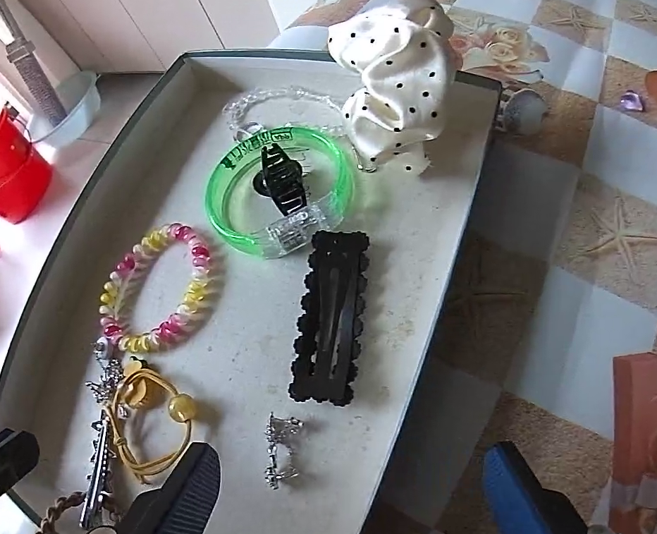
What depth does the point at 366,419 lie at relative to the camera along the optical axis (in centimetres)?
17.6

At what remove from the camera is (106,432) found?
190mm

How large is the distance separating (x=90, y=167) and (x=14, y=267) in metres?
0.397

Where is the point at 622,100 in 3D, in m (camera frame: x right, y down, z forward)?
(0.190, -0.120, 0.225)

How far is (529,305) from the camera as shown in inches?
7.24

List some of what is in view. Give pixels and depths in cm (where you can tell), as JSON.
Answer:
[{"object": "silver star hair clip", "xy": [101, 470], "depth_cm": 18.1}, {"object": "white dotted scrunchie", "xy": [397, 82], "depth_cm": 17.1}, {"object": "shallow tray", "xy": [373, 397], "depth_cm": 18.0}, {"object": "green bangle", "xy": [278, 188]}, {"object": "black snap clip", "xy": [330, 326], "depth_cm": 19.0}, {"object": "yellow hair tie", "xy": [151, 421]}]

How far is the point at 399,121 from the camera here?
0.552 ft

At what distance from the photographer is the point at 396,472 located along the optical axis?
166mm

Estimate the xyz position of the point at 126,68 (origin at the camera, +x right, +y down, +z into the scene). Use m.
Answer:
(-0.679, -0.698, 1.254)

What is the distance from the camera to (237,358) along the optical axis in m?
0.198

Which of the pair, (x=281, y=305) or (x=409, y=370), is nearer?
(x=409, y=370)

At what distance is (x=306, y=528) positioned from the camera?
0.160 meters

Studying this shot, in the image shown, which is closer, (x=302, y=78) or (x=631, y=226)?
(x=631, y=226)

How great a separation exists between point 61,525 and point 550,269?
0.904 ft

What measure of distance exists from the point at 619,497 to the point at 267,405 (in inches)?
6.52

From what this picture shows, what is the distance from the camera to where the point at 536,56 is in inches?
10.01

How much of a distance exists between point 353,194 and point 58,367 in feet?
0.651

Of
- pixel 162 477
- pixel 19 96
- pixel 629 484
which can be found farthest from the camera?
pixel 19 96
